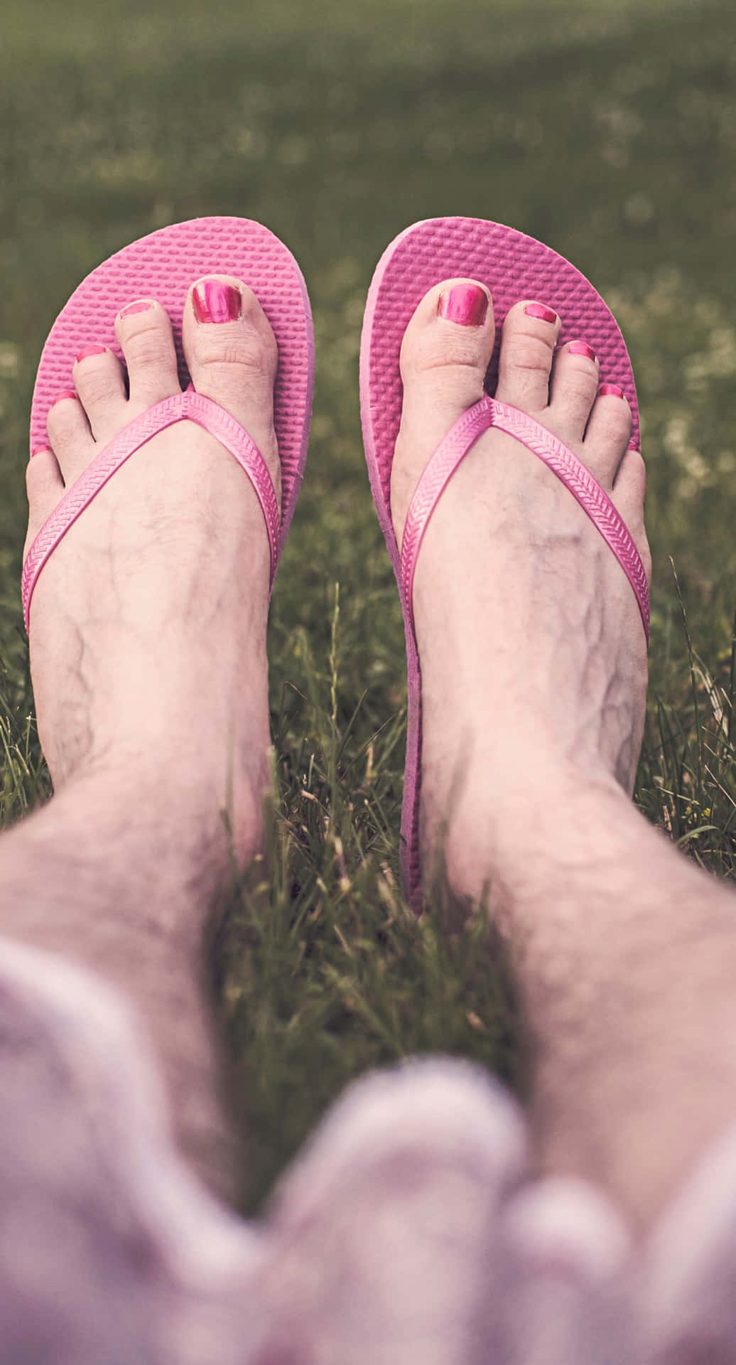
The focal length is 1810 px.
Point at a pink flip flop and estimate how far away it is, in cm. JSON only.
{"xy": [382, 415], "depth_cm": 62.7}
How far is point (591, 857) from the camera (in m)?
0.449
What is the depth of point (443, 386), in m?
0.612
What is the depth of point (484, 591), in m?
0.553
